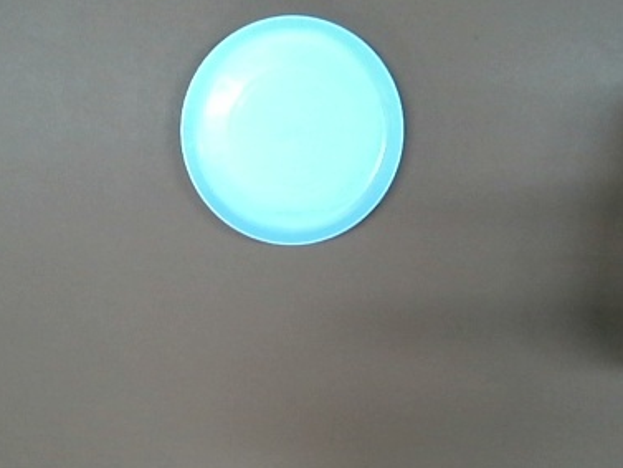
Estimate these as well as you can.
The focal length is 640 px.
Tell me the distance from the viewpoint to the blue plate.
[A] 13.1 inches [B] 21.4 inches [C] 34.9 inches [D] 56.8 inches
-> B
I'm curious how wide the blue plate is.
[A] 1.8 inches [B] 3.6 inches [C] 15.2 inches [D] 7.4 inches
-> D
